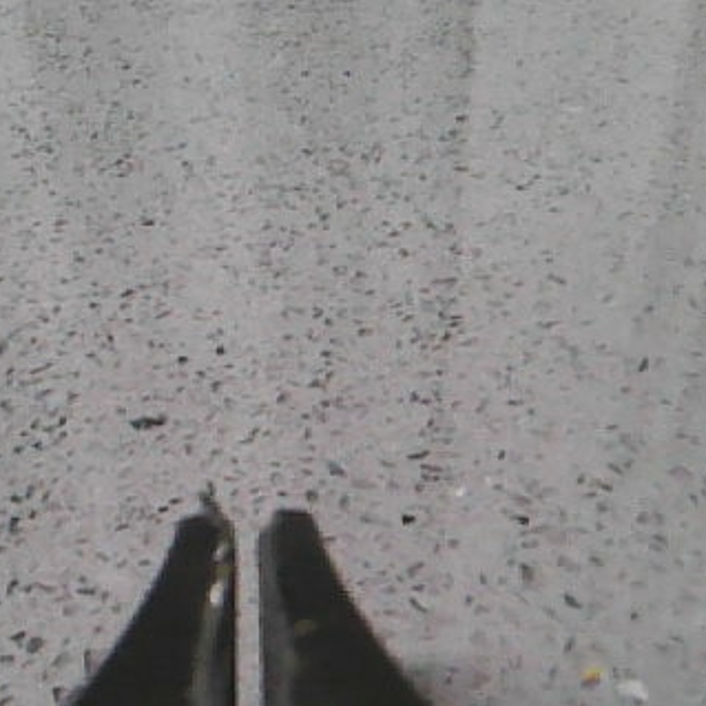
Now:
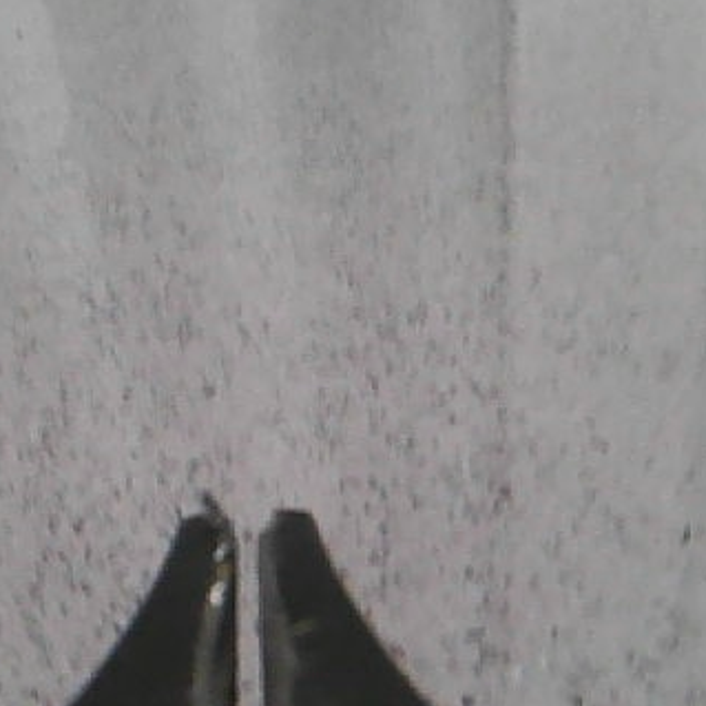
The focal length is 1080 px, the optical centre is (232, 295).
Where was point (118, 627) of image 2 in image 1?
[39, 445]
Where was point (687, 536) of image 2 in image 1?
[643, 366]
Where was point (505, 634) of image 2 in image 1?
[450, 456]
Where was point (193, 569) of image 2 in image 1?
on the gripper
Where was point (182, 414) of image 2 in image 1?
[118, 243]
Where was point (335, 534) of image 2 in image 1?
[275, 359]
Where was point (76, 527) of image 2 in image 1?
out of view
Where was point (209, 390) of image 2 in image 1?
[147, 221]
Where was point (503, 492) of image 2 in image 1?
[454, 322]
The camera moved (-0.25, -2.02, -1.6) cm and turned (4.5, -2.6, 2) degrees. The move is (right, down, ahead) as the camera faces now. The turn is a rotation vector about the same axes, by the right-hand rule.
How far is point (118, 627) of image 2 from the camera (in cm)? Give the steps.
In image 1: (39, 445)
Lens distortion: small
With the camera's turn undone = (39, 445) rotated by (-4.5, 2.6, -2) degrees = (94, 537)
Parallax in y = 537 - 627 = -90 px
Pixels from centre = 537 - 295 = 242 px
Depth = (focal length * move down - pixels from centre * move ahead) / parallax = (1080 * (-2.02) - 242 * (-1.6)) / (-90) = (-2181.6 - (-387.2)) / (-90) = -1794.4 / (-90) = 19.9 cm
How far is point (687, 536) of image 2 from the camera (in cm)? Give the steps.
In image 1: (643, 366)
Lens distortion: small
With the camera's turn undone = (643, 366) rotated by (-4.5, 2.6, -2) degrees = (707, 438)
Parallax in y = 438 - 536 = -98 px
Pixels from centre = 438 - 295 = 143 px
Depth = (focal length * move down - pixels from centre * move ahead) / parallax = (1080 * (-2.02) - 143 * (-1.6)) / (-98) = (-2181.6 - (-228.8)) / (-98) = -1952.8 / (-98) = 19.9 cm
